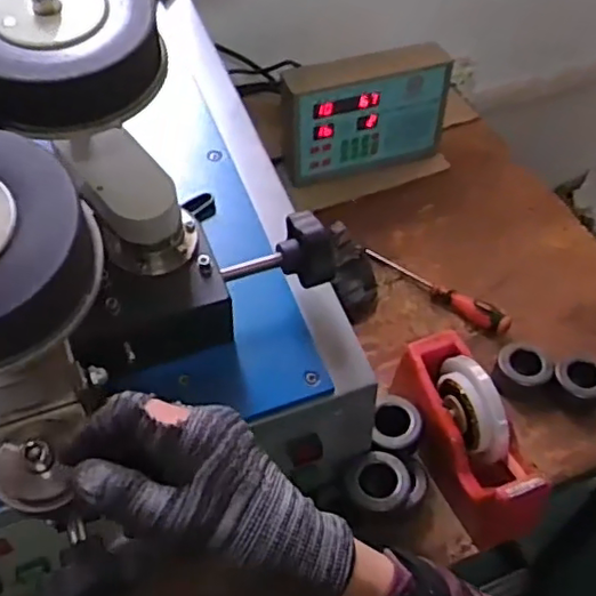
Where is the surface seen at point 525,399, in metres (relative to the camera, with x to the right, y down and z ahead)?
(0.260, 0.116, 0.775)

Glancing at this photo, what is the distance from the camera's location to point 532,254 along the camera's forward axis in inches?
35.77

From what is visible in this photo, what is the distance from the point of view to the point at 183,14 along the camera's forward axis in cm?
81.8

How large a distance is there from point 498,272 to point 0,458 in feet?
2.285

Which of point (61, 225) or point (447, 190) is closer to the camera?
point (61, 225)

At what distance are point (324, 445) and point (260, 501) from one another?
12.07 inches

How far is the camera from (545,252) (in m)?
0.905

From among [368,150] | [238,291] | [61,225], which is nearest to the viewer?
[61,225]

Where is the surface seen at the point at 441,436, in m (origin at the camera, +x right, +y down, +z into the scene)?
(0.141, 0.136, 0.664)

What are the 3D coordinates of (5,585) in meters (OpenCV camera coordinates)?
(-0.244, 0.240, 0.557)

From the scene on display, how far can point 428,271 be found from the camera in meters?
0.898

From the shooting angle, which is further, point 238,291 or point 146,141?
point 146,141

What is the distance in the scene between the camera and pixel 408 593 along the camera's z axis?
32.8cm

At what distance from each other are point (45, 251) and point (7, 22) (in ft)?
0.595

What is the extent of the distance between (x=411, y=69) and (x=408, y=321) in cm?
32.9

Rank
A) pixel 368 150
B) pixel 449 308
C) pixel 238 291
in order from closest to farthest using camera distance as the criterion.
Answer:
pixel 238 291
pixel 449 308
pixel 368 150

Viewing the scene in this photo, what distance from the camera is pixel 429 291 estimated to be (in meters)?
0.850

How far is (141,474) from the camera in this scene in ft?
1.068

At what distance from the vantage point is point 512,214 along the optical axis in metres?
0.946

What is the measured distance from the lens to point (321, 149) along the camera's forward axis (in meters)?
0.948

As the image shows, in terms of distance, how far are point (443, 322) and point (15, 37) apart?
574mm

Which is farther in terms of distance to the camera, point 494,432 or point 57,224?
point 494,432

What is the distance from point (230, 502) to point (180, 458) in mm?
32
